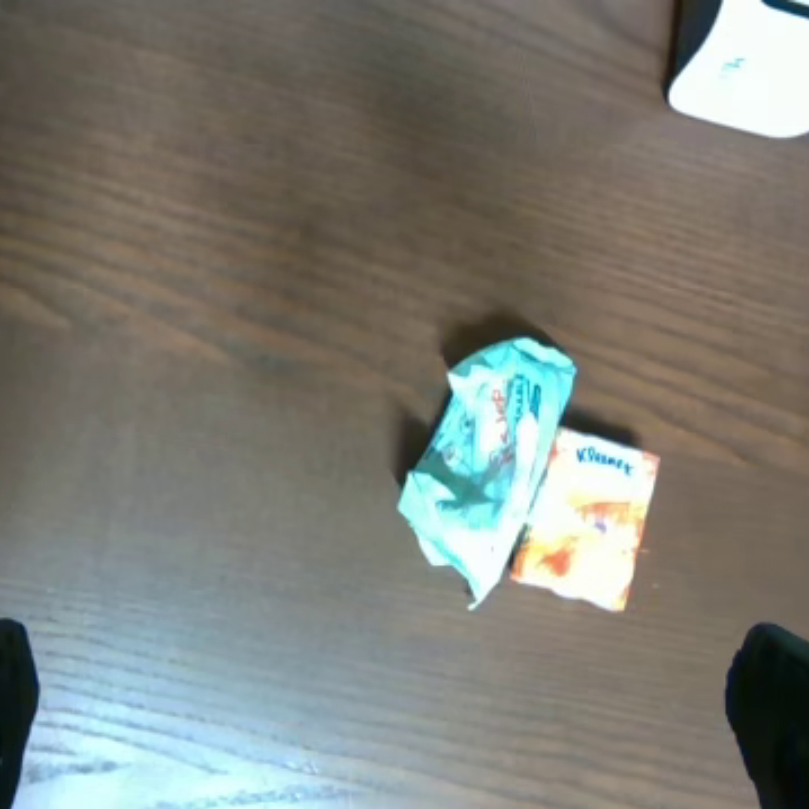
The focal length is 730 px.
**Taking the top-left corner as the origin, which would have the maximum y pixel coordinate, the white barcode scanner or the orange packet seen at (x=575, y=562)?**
the orange packet

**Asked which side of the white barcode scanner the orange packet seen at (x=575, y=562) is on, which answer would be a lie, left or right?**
right

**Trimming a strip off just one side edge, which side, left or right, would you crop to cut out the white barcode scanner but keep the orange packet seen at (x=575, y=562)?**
right

